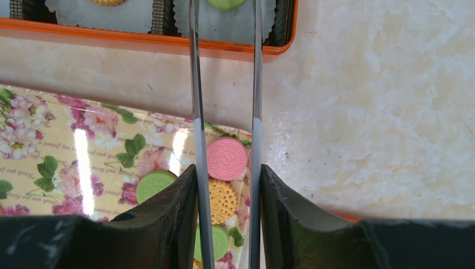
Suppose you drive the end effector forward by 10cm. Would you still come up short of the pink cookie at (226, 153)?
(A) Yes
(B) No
B
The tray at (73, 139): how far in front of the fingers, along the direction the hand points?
7cm.
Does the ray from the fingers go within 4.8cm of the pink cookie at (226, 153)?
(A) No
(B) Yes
A
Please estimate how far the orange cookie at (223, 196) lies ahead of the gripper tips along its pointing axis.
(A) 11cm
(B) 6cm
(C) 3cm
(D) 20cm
C
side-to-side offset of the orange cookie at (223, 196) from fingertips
1cm to the left.
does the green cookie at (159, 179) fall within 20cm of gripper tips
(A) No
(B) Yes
B
